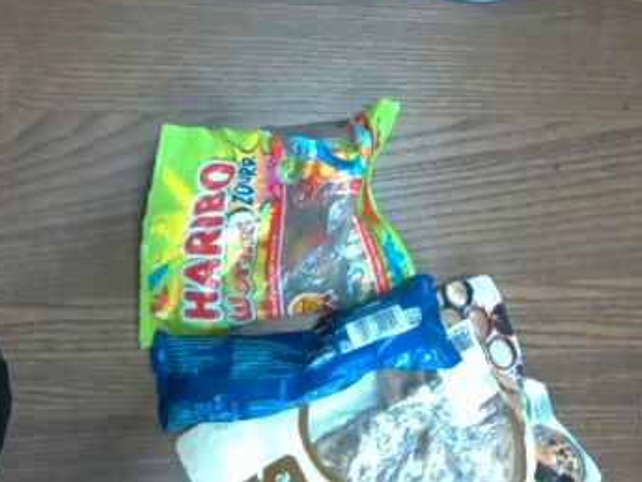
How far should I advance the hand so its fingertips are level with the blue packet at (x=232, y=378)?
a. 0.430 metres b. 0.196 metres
b
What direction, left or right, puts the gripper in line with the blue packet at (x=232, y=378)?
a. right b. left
b
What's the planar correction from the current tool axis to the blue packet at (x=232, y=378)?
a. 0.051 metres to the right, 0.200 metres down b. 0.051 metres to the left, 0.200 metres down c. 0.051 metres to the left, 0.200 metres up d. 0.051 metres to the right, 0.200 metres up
b
